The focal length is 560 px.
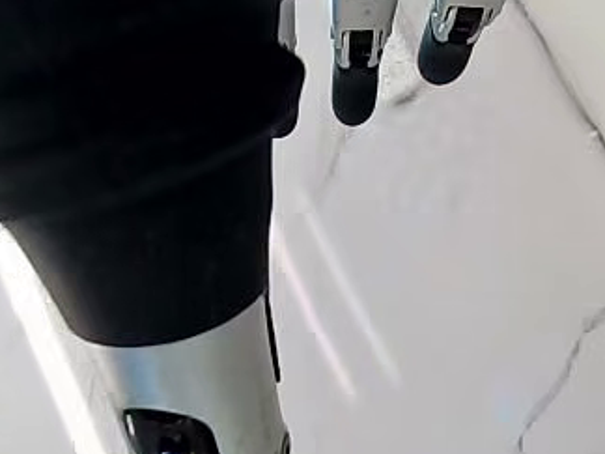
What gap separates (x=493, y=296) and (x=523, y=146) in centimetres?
15.5

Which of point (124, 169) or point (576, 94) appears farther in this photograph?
point (576, 94)

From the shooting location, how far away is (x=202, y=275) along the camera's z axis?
0.204 ft

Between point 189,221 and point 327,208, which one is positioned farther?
point 327,208

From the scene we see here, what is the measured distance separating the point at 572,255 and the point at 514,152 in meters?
0.12

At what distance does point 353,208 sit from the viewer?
670 mm

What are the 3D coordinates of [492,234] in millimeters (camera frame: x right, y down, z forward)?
(196, 11, 621)

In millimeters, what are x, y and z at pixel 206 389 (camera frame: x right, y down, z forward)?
(-12, 21, 70)

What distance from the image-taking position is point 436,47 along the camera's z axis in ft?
0.57

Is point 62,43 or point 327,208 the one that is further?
point 327,208

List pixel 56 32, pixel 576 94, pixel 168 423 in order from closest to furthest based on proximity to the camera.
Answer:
pixel 56 32 → pixel 168 423 → pixel 576 94

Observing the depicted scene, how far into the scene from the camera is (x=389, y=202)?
0.66 m

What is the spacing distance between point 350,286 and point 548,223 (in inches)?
8.22

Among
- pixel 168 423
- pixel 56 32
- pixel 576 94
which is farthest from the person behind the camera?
pixel 576 94

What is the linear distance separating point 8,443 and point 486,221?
71.7 centimetres

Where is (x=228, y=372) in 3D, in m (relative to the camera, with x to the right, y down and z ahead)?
(-0.010, 0.019, 0.072)

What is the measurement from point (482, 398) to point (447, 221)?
19.2cm

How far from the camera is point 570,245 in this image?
1.953ft

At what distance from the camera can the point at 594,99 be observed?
0.55 m

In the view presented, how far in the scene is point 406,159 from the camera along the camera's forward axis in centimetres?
66.1

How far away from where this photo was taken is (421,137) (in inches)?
25.96

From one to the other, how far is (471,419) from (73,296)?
0.59m

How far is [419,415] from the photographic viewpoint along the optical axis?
0.60 metres
